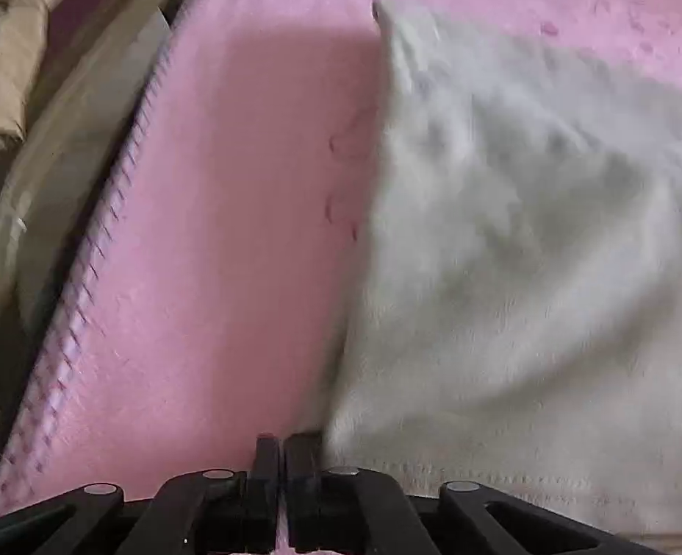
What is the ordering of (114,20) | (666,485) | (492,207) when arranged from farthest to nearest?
(114,20) → (492,207) → (666,485)

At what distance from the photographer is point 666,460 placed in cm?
16.6

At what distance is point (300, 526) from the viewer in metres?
0.094

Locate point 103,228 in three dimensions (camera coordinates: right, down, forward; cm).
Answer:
(-9.4, -2.1, 20.4)

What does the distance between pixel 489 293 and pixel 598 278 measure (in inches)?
1.92

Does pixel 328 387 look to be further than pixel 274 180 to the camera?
No

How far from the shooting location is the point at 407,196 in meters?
0.202

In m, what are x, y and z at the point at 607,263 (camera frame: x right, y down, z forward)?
(0.105, -0.007, 0.197)

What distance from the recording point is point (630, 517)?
0.154m

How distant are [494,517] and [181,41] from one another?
279 millimetres

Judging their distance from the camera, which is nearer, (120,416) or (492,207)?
(120,416)

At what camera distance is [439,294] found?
0.605 feet

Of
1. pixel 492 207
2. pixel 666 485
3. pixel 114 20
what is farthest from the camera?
pixel 114 20

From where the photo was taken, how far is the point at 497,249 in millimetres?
195

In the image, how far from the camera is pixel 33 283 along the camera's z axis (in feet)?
0.661

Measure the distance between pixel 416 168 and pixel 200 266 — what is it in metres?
0.090

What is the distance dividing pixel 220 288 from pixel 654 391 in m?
0.167

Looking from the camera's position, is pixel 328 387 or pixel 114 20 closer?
pixel 328 387

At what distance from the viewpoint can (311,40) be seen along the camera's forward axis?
279 mm

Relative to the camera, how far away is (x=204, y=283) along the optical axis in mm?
194

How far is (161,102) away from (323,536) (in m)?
0.218

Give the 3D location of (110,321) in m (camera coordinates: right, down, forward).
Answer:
(-0.082, 0.015, 0.183)

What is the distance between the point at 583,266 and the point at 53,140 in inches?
8.95
